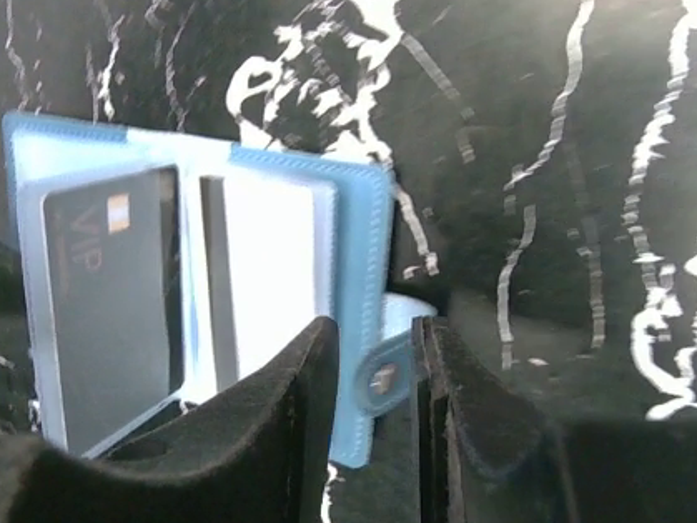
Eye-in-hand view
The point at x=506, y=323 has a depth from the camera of 20.3 cm.
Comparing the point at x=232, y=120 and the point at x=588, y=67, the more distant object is the point at x=232, y=120.
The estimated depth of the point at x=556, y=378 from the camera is 20.2 cm.
